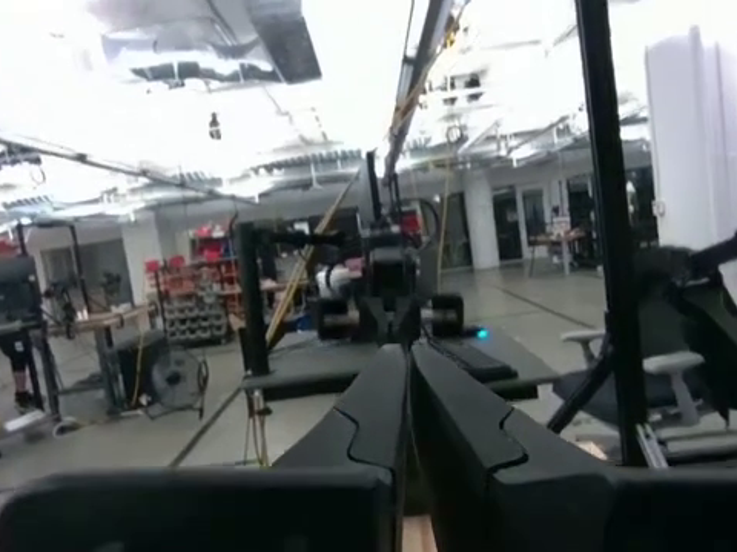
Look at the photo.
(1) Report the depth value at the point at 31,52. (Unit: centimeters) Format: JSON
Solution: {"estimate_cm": 298}
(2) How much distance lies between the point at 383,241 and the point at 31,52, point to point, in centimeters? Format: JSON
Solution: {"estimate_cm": 342}
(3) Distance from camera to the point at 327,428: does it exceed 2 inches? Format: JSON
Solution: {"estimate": true}
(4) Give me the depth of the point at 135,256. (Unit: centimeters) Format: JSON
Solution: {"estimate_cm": 459}
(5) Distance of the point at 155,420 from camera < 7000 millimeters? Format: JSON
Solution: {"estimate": true}
